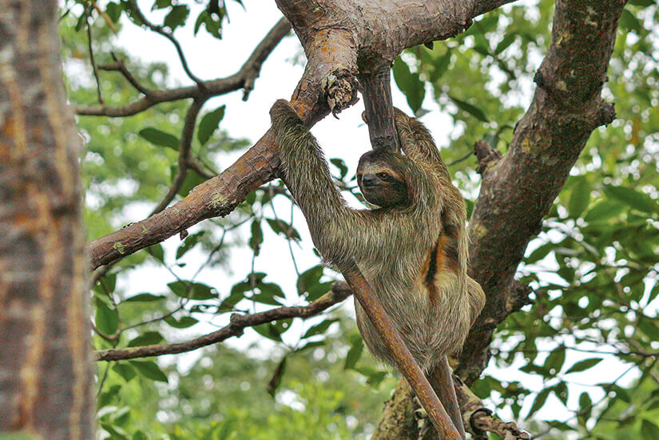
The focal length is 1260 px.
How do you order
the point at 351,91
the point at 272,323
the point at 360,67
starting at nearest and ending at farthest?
the point at 351,91, the point at 360,67, the point at 272,323

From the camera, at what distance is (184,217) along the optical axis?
424 centimetres

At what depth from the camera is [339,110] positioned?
461 cm

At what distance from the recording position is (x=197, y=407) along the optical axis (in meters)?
31.2

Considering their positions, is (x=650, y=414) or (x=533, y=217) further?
(x=650, y=414)

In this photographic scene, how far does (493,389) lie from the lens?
9102mm

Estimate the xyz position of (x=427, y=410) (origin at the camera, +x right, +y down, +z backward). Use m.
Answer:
(0.36, 0.69, -4.57)

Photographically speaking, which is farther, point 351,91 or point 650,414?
point 650,414

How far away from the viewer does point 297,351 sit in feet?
26.5

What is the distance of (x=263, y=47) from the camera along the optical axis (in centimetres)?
947

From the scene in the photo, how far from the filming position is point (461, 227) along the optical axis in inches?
280

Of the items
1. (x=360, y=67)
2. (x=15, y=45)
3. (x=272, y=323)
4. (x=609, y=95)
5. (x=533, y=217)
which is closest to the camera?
(x=15, y=45)

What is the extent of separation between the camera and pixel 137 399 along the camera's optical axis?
2320 cm

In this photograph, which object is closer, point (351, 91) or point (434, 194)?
point (351, 91)

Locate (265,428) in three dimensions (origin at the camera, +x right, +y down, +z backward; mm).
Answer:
(-1088, 3541, -21406)

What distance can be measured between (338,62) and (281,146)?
453mm

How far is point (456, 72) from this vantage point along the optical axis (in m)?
15.8

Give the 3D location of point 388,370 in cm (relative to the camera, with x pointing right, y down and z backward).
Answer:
(39, 99, -833)

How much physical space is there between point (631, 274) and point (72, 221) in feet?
24.5

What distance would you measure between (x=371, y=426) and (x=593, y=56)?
23.0 m

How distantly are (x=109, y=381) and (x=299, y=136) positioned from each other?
14.4 metres

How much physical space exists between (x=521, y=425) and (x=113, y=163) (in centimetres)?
2503

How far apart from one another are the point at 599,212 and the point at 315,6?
3717 millimetres
